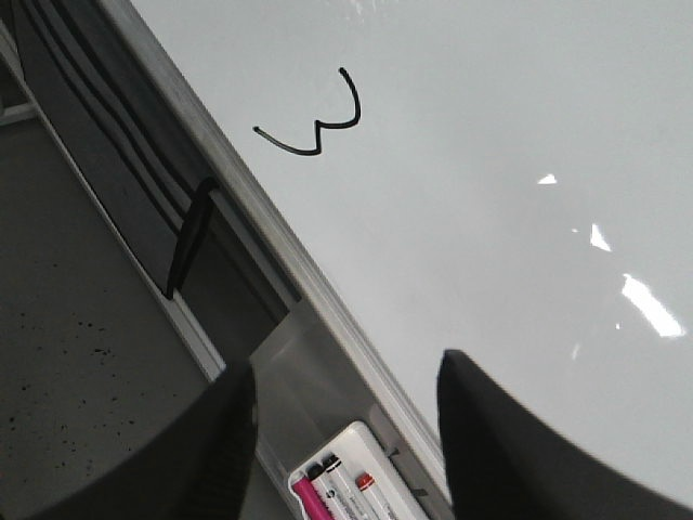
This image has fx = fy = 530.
Operator: How far would the fingers have to move in a straight line to touch the marker at (x=371, y=492)?
Robot: About 38.0 centimeters.
